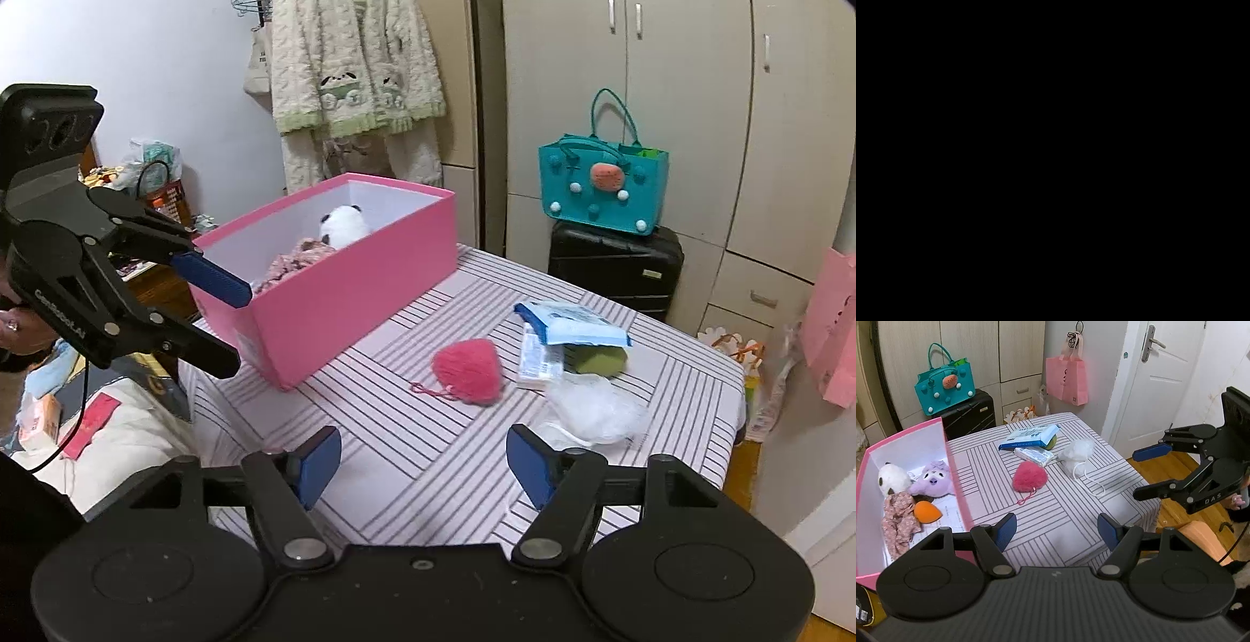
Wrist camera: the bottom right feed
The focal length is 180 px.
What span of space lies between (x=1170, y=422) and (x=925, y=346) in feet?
6.252

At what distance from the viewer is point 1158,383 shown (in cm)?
94.6

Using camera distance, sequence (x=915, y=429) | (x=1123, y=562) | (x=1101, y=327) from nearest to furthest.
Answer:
(x=1123, y=562)
(x=915, y=429)
(x=1101, y=327)

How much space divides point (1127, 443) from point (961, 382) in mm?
1150

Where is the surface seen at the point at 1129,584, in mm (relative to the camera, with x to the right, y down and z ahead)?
(25, 37, 50)

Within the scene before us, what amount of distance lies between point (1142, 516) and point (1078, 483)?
150mm

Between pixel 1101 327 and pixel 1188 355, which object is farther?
pixel 1188 355

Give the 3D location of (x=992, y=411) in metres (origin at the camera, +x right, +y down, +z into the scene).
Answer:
(-0.360, -0.354, 0.977)

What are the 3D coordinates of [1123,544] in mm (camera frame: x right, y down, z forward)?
(34, 35, 81)

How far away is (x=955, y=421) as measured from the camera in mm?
838

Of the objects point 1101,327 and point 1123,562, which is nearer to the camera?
point 1123,562

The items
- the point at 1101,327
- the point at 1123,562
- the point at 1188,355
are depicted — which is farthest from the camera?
the point at 1188,355

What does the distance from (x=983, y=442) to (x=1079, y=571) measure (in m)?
0.443

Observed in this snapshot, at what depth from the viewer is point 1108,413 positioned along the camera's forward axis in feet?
3.119

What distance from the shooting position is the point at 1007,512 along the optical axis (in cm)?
31.8

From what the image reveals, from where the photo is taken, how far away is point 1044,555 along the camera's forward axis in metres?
0.271

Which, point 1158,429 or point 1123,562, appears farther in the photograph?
point 1158,429

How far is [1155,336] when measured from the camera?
26.23 inches

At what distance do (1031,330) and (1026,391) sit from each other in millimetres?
489

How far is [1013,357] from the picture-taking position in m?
1.026

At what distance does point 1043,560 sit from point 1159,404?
1312mm

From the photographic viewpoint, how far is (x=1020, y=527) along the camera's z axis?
302mm

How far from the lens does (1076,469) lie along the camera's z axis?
37.9 cm
